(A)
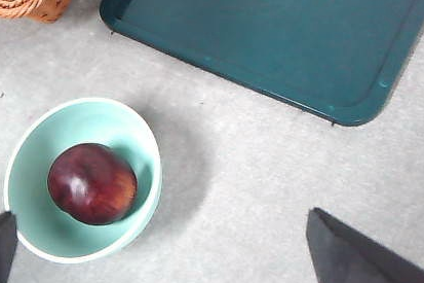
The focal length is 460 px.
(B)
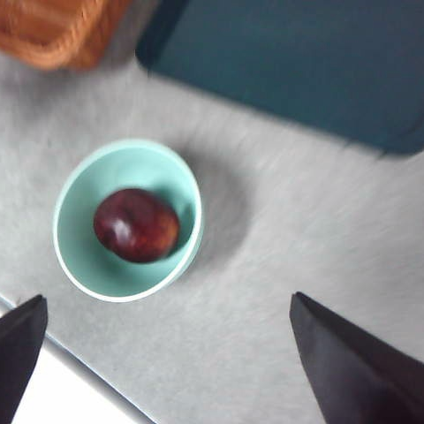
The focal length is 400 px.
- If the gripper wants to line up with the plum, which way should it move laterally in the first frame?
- left
